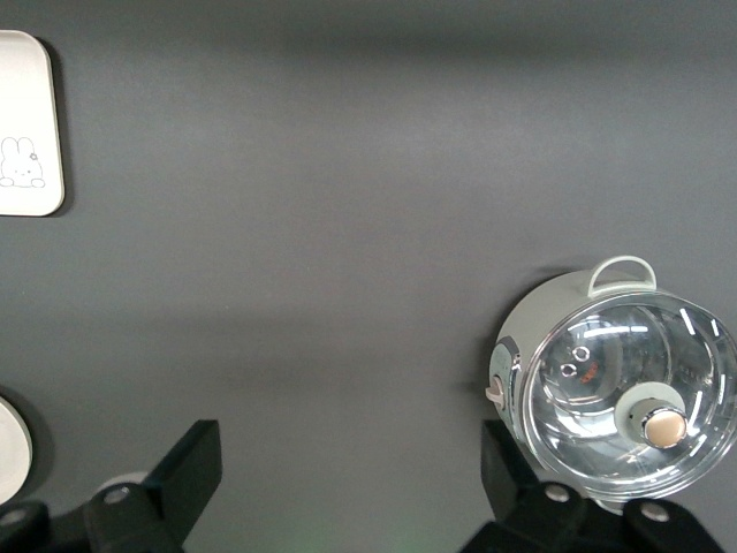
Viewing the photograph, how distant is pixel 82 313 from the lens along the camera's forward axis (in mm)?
604

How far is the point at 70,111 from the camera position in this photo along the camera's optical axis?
0.56 m

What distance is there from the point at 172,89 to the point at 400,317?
406mm

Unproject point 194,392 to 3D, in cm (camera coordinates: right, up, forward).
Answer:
(-24.9, -16.0, 62.2)

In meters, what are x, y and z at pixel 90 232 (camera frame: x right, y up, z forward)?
(-0.371, 0.061, 0.583)

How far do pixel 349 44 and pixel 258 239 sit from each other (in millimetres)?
264

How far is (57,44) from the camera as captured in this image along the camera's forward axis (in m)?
0.54

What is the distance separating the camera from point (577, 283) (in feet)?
1.68

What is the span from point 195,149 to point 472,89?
1.156 ft

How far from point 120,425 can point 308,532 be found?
1.035 ft

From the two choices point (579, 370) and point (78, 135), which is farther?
point (78, 135)

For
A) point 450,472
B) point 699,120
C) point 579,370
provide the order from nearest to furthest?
point 579,370 < point 699,120 < point 450,472

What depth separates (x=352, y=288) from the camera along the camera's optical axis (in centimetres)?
58.8

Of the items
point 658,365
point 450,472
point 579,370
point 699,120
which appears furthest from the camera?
point 450,472

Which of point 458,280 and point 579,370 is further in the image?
point 458,280

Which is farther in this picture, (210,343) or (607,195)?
(210,343)

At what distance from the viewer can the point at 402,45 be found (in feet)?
1.74

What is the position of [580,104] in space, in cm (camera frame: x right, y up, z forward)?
(25.5, 21.2, 53.9)

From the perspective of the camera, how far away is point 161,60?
0.54m

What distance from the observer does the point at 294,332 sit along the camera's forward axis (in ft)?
1.97

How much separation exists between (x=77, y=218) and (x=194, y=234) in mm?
156

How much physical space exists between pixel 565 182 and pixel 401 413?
0.37m

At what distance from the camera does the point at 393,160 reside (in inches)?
21.92
